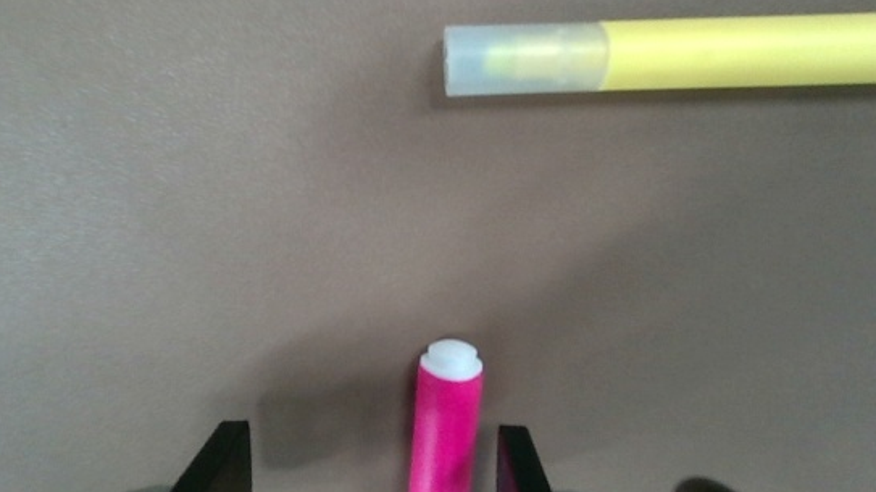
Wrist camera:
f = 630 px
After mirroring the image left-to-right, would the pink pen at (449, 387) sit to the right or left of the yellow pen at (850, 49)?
right
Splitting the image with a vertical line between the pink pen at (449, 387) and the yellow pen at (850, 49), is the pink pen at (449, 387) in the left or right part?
left
